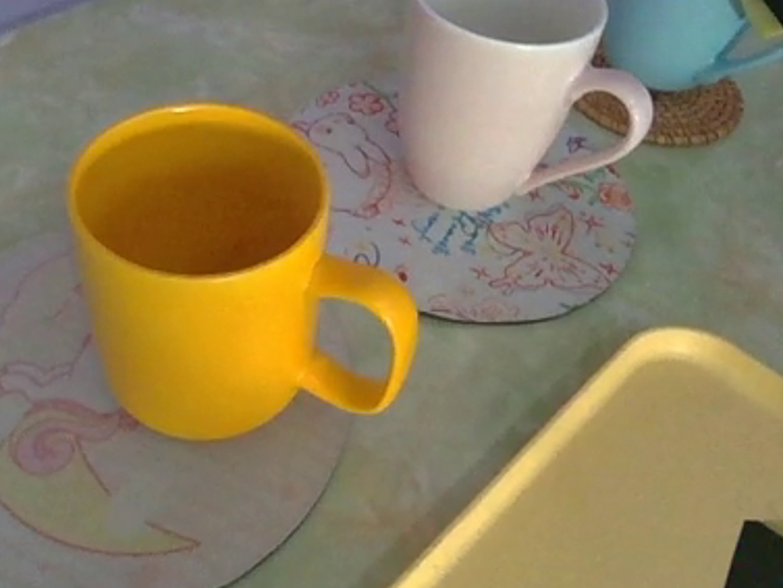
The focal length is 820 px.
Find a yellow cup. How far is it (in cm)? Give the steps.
Pixel: (198, 200)
Edge pixels: (212, 105), (273, 417)
Size in pixels = sqrt((273 - 212)^2 + (417 - 105)^2) = 318 px
True size ≈ 11.2 cm
Depth = focal length * true size / size in pixels = 820 * 11.2 / 318 = 28.9 cm
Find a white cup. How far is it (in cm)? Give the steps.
Pixel: (507, 23)
Edge pixels: (399, 104), (603, 28)
Size in pixels = sqrt((603 - 399)^2 + (104 - 28)^2) = 218 px
True size ≈ 9.2 cm
Depth = focal length * true size / size in pixels = 820 * 9.2 / 218 = 34.6 cm
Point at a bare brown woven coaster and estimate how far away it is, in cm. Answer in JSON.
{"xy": [696, 117], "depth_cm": 45.6}
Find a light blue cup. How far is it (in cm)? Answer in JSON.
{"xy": [678, 25], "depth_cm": 40.6}
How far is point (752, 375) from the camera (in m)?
0.33
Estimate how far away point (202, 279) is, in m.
0.23
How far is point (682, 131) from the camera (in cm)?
44.6
